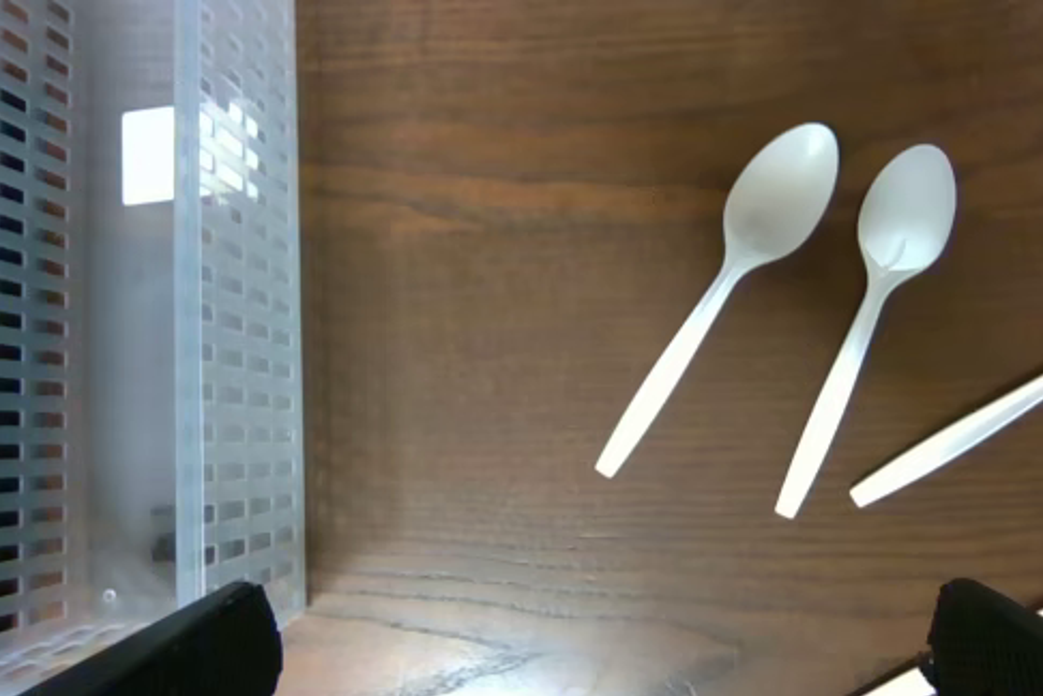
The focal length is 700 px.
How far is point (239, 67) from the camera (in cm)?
26.7
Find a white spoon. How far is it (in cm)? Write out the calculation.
Pixel: (784, 185)
Edge pixels: (599, 469), (826, 128)
Size in the image = sqrt((826 - 599)^2 + (469 - 128)^2) = 410 px
Real size: about 16.8 cm
Depth = focal length * real size / size in the image = 700 * 16.8 / 410 = 28.7 cm
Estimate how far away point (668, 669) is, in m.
0.284
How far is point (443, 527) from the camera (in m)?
0.297
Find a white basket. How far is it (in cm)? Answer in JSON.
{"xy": [108, 484], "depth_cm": 30.4}
